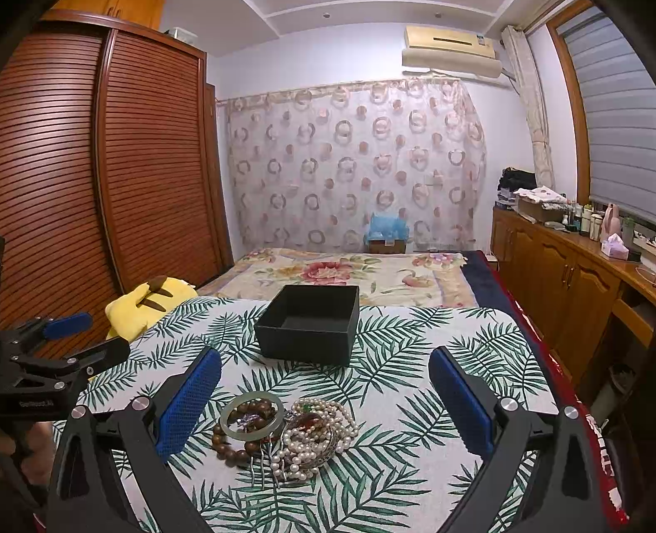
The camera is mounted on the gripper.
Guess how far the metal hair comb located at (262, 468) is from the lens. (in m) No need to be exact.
0.2 m
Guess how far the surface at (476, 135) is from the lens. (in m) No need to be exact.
1.7 m
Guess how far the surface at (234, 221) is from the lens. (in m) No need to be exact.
2.4 m
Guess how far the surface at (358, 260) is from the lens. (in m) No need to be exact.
1.5 m
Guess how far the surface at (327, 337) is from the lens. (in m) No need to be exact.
0.3 m
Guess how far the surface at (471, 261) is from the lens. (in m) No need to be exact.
1.3 m
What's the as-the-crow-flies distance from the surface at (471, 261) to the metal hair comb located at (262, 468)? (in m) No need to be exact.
1.4 m
